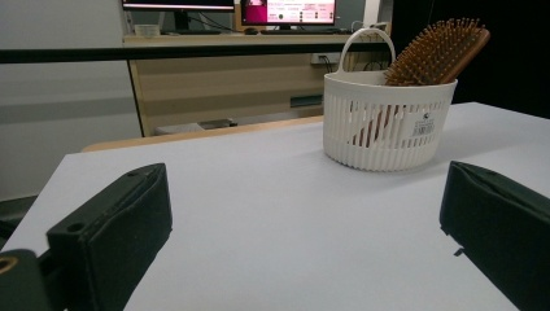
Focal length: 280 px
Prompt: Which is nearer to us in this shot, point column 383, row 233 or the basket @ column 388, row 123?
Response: point column 383, row 233

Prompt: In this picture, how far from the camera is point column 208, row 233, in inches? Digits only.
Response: 9.3

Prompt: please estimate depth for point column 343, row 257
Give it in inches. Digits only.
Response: 8.3

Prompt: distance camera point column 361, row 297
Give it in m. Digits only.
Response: 0.179

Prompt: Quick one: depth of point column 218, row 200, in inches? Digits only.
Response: 11.1

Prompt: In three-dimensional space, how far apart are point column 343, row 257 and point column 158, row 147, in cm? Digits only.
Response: 30.7

